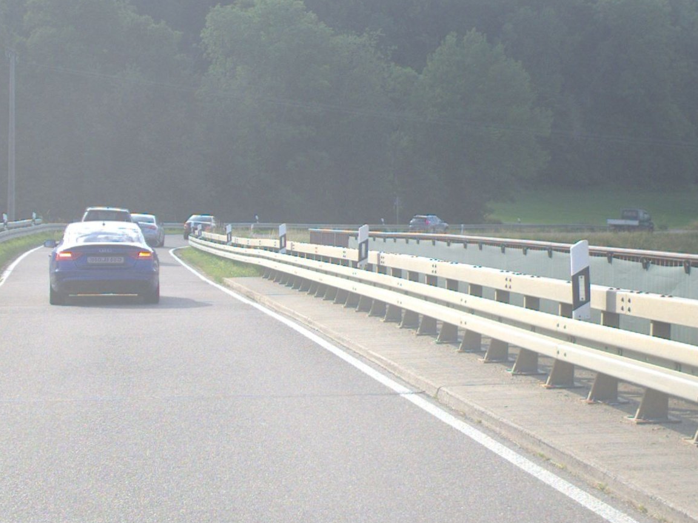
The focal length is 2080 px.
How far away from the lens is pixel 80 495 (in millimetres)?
10432

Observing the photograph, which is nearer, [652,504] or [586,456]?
[652,504]

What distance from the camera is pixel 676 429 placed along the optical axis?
12.4m

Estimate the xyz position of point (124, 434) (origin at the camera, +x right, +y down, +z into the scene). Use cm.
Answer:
(-143, 110, 1318)

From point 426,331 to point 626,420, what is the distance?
335 inches

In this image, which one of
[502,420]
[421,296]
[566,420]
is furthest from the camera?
[421,296]

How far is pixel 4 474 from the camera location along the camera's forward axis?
443 inches

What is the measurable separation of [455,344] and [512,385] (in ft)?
13.4

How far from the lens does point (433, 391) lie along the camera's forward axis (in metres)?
16.3

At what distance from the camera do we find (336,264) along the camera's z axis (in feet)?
102

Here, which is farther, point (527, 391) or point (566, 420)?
point (527, 391)

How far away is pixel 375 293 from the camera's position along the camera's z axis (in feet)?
96.2

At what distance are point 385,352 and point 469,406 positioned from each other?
193 inches

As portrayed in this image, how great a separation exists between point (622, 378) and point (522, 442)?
226cm

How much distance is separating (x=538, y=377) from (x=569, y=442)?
354cm

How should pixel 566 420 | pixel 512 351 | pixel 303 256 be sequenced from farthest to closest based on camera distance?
pixel 303 256 → pixel 512 351 → pixel 566 420

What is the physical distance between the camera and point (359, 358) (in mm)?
19265

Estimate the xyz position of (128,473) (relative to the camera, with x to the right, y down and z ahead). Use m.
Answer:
(-1.20, 1.15, 11.32)

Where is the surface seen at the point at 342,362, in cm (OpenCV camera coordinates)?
(-6, 91, 1894)

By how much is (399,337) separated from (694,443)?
29.7ft

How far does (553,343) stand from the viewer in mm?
17428

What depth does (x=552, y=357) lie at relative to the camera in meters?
17.4
